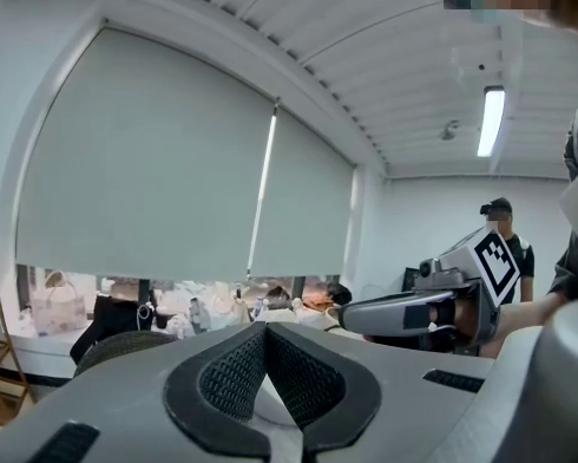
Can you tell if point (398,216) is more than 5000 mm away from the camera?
nope
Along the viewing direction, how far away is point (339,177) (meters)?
About 2.487 m.
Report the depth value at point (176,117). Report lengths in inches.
Its depth is about 38.5 in.
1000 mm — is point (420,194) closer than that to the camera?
nope
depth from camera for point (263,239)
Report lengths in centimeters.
Estimated at 160.7 cm.
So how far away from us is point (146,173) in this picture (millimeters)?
It's roughly 889 mm from the lens.
